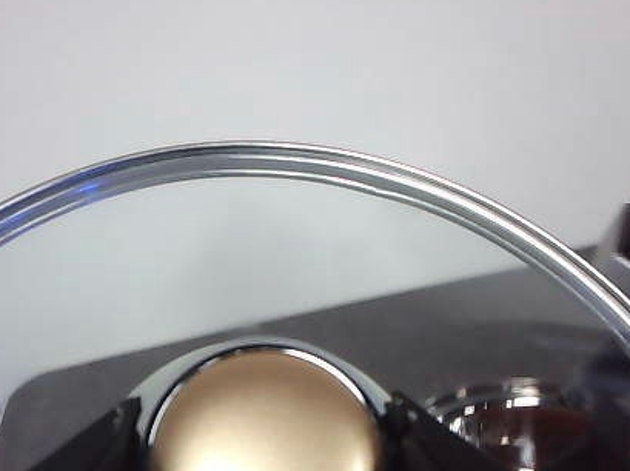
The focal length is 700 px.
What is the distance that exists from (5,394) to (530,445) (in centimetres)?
69.2

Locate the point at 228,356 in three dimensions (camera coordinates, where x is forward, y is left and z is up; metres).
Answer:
(0.115, 0.014, -0.020)

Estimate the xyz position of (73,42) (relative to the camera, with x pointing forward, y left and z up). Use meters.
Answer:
(0.740, 0.256, 0.205)

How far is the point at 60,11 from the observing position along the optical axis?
725 millimetres

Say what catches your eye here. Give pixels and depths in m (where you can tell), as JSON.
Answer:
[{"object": "round knob", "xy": [267, 465], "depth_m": 0.106}, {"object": "lid", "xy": [23, 230]}]

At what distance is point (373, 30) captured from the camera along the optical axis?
31.75 inches

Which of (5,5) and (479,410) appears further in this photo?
(5,5)

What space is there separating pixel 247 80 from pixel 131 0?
14.9 cm

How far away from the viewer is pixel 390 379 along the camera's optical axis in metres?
0.75

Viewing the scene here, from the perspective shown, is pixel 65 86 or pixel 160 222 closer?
pixel 65 86

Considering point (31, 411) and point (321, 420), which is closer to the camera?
point (321, 420)

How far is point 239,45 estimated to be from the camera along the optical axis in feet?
2.57

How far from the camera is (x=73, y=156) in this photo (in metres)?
0.79

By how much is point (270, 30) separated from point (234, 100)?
3.41 inches

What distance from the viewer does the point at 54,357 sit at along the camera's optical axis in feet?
2.91

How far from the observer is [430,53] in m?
0.83

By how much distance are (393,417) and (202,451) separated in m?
0.04

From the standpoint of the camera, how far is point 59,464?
98mm
